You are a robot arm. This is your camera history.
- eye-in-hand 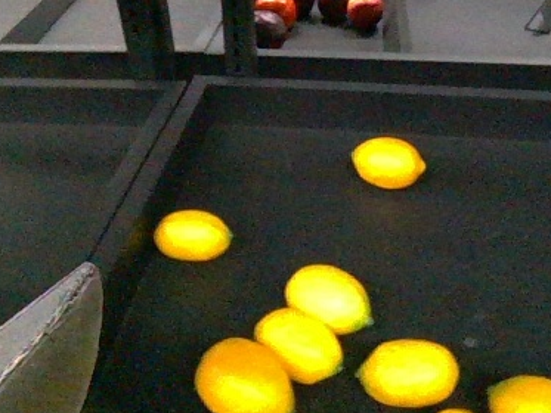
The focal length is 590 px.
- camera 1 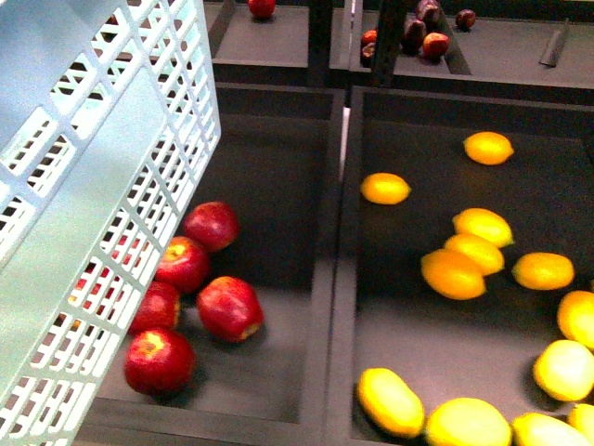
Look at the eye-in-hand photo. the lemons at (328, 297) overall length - 9 cm.
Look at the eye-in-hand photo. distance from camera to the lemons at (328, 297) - 57 cm.
